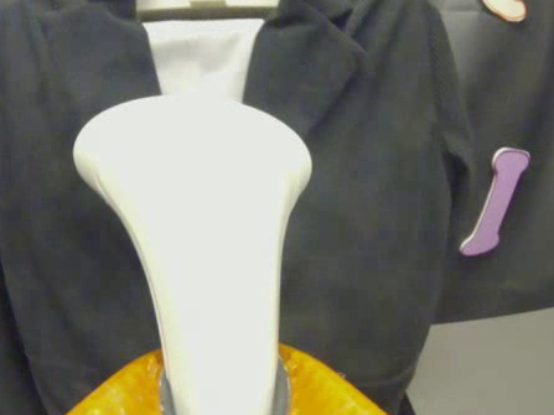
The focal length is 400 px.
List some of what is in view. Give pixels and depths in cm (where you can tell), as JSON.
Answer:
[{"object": "black jacket", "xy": [368, 206], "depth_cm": 29.2}, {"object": "grey cabinet", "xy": [542, 379]}, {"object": "white garment steamer", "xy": [200, 231], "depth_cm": 12.3}]

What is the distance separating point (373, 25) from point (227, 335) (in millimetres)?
286

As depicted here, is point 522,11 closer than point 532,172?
Yes

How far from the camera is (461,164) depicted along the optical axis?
303 millimetres

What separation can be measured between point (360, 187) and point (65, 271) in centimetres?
23.5

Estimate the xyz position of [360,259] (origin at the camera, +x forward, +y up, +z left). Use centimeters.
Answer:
(29.6, -4.5, -6.3)

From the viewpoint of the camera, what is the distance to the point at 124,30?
0.253 m

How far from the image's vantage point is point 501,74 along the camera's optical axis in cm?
75.0

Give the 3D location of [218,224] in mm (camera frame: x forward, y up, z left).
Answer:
(125, -6, 18)

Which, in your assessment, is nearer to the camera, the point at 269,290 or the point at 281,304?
the point at 269,290

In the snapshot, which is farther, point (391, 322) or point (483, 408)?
point (483, 408)

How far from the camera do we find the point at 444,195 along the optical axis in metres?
0.309

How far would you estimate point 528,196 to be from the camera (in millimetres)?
875

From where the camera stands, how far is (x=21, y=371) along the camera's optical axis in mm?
309

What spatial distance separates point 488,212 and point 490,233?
6.8 centimetres

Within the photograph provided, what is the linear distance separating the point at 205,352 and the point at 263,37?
0.244 m

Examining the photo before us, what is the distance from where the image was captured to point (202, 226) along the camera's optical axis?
12.4 cm

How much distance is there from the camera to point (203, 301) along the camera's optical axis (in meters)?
0.116
